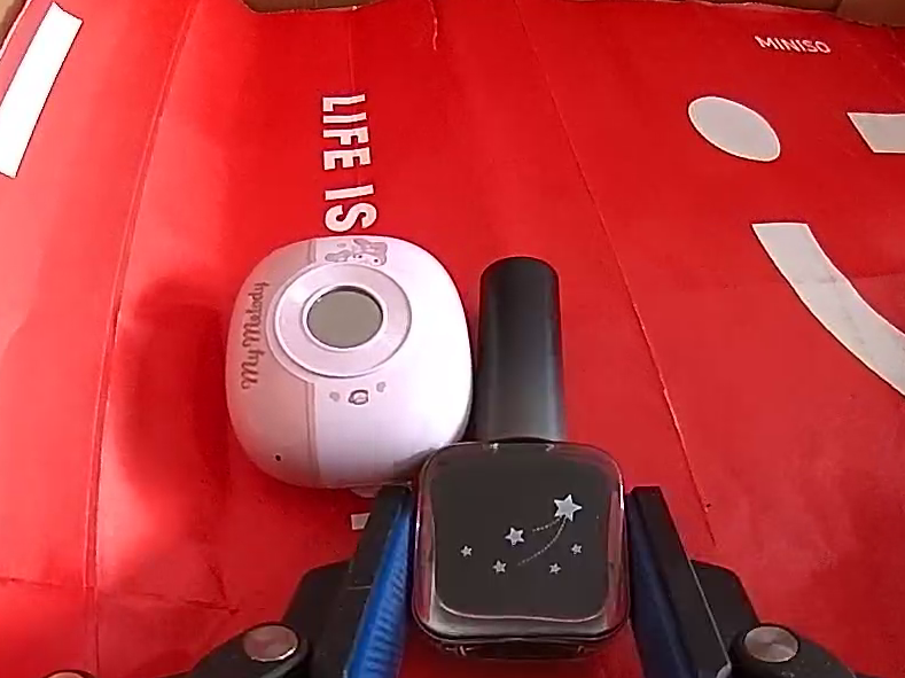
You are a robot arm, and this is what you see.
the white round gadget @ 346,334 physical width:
44 mm.
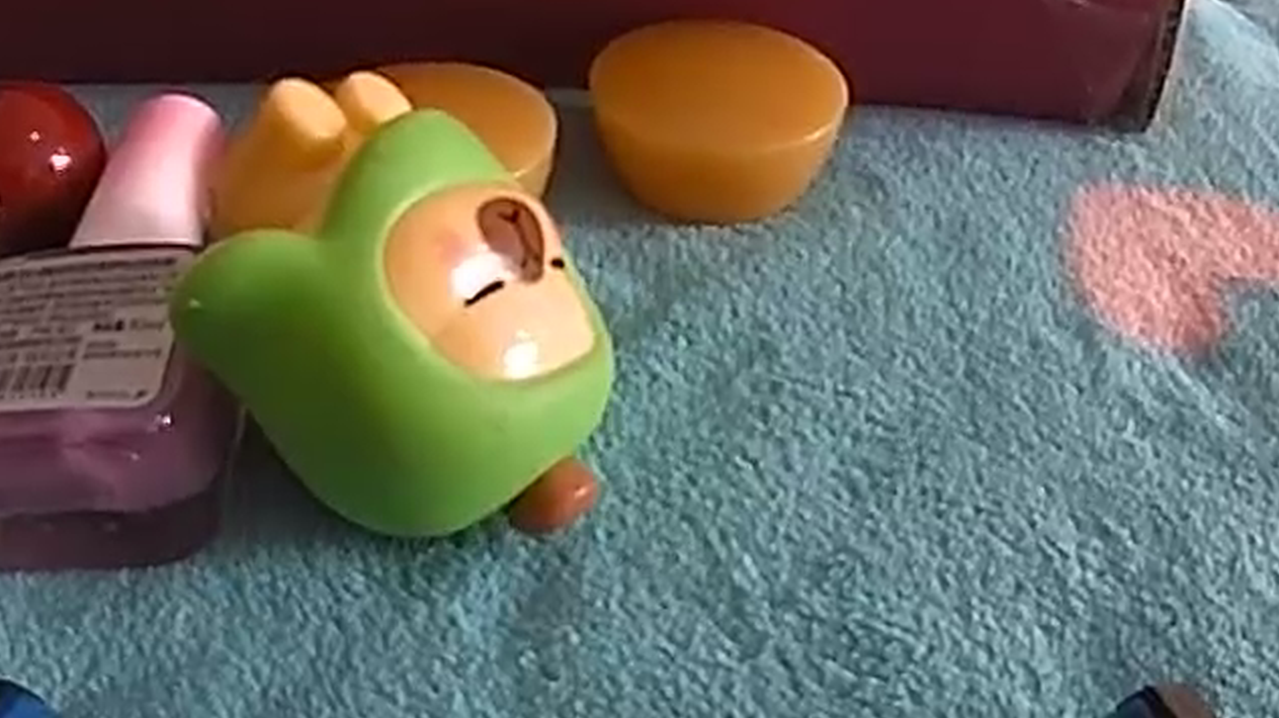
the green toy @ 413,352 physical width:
36 mm.
